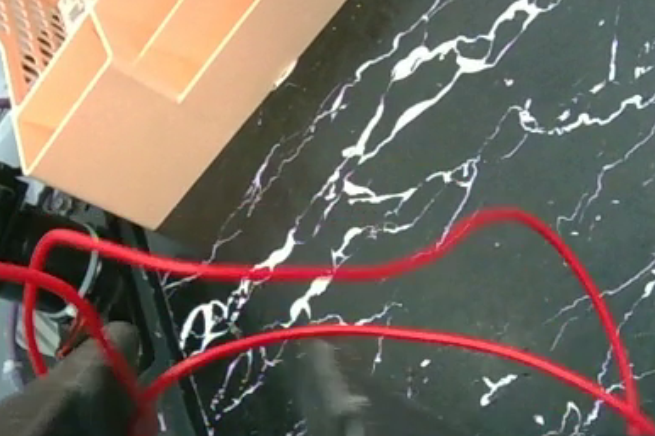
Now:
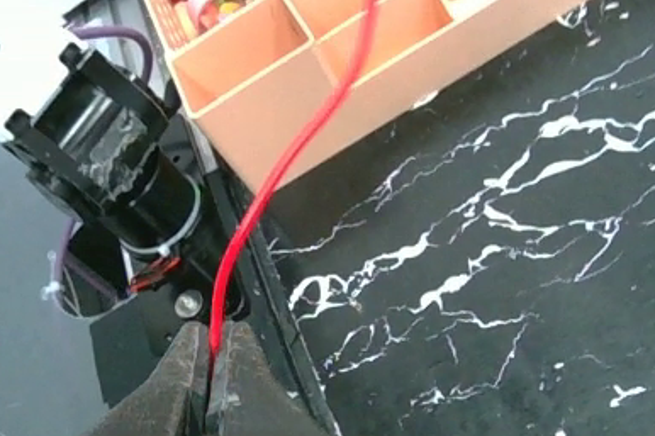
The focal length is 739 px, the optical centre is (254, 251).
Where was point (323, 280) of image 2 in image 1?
[206, 308]
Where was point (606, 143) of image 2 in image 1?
[459, 67]
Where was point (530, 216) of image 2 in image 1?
[387, 182]
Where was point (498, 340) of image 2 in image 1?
[364, 343]
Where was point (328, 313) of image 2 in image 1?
[212, 345]
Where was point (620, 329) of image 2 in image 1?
[485, 302]
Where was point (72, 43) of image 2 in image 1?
out of view
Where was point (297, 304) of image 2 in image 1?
[187, 341]
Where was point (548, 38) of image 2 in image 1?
out of view
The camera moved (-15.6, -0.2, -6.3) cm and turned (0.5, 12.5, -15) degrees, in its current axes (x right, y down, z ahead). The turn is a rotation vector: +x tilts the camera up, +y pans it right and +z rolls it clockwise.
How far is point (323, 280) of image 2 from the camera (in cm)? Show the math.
In image 1: (206, 308)
Lens distortion: small
Corrected for the turn = (206, 308) rotated by (-0.5, -12.5, 15) degrees = (26, 280)
Disparity in x = 26 − 323 = -297 px
Pixels from centre = 26 − 254 = -228 px
Depth = (focal length × move right − pixels from centre × move ahead) / disparity = (739 × (-15.6) − (-228) × (-6.3)) / (-297) = (-11528.4 − 1436.4) / (-297) = -12964.8 / (-297) = 43.7 cm
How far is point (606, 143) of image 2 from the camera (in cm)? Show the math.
In image 1: (459, 67)
Lens distortion: small
Corrected for the turn = (459, 67) rotated by (-0.5, -12.5, 15) degrees = (332, 117)
Disparity in x = 332 − 606 = -274 px
Pixels from centre = 332 − 254 = 78 px
Depth = (focal length × move right − pixels from centre × move ahead) / disparity = (739 × (-15.6) − 78 × (-6.3)) / (-274) = (-11528.4 − (-491.4)) / (-274) = -11037 / (-274) = 40.3 cm
